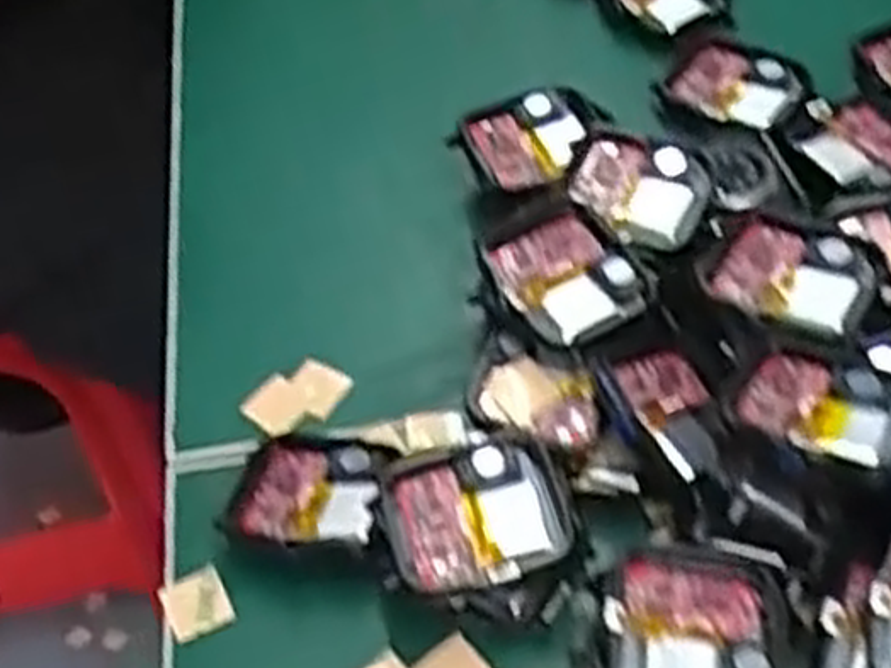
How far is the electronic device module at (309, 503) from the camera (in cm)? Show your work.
Edge pixels: (229, 499), (380, 499)
Actual span ≈ 3.9 cm
Apparent span = 380 - 229 = 151 px
Focal length ≈ 1360 px
Distance from the camera = focal length · actual span / apparent span = 1360 · 3.9 / 151 = 35.1 cm
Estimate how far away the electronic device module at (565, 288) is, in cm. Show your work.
Edge pixels: (504, 310), (619, 249)
Actual span ≈ 3.5 cm
Apparent span = √((619 - 504)² + (310 - 249)²) = 130 px
Distance from the camera = focal length · actual span / apparent span = 1360 · 3.5 / 130 = 36.6 cm
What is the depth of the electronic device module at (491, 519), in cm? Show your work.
Edge pixels: (387, 544), (568, 494)
Actual span ≈ 4.5 cm
Apparent span = √((568 - 387)² + (544 - 494)²) = 188 px
Distance from the camera = focal length · actual span / apparent span = 1360 · 4.5 / 188 = 32.6 cm
